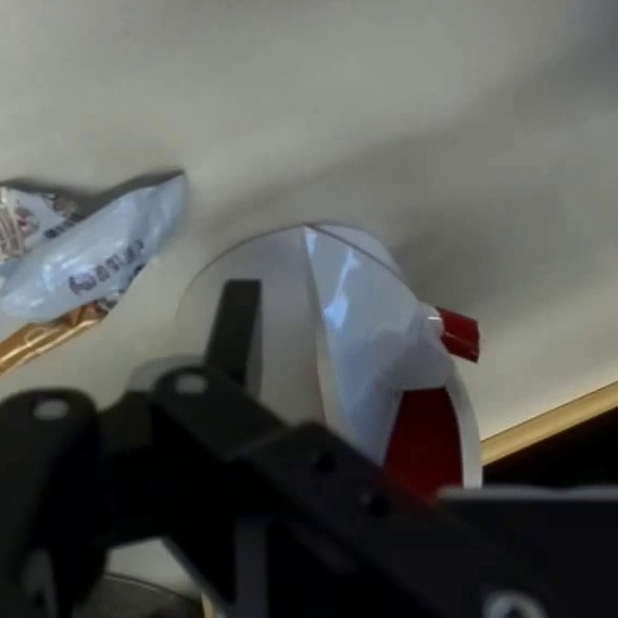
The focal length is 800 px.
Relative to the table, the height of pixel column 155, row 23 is 0.0 centimetres.
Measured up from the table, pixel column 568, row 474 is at 1.6 centimetres.
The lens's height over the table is 15.3 centimetres.
